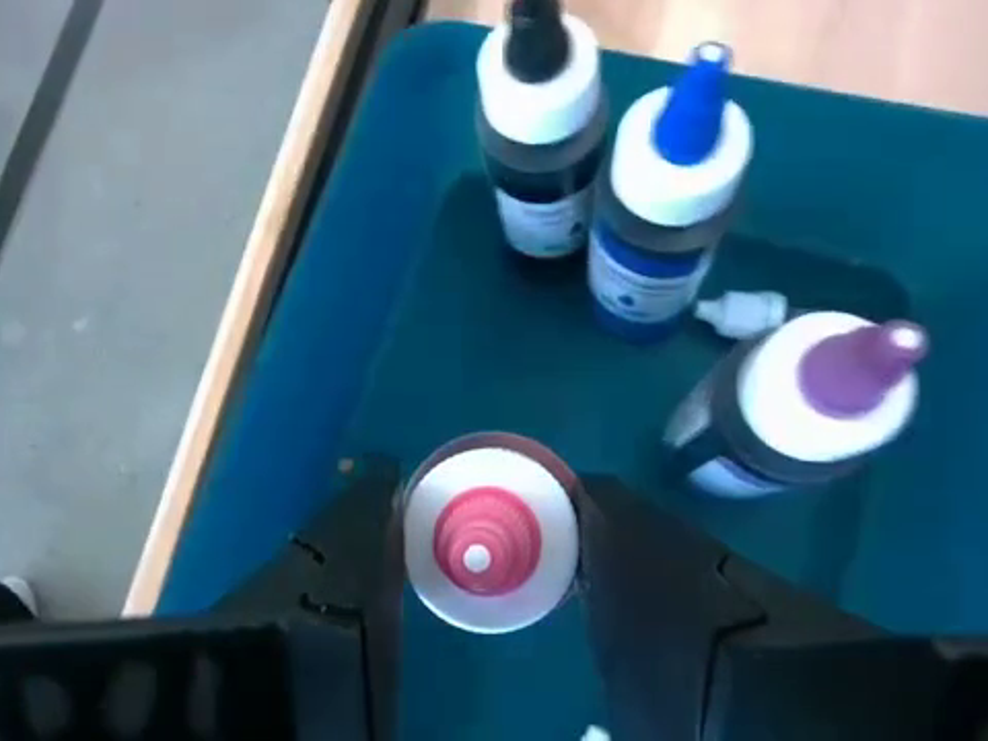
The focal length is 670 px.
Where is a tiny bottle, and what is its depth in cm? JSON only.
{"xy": [540, 58], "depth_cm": 15.0}
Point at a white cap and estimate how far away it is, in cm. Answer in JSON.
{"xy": [540, 112], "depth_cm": 15.5}
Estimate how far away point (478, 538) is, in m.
0.091
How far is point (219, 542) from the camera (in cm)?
18.8
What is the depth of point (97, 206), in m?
1.315
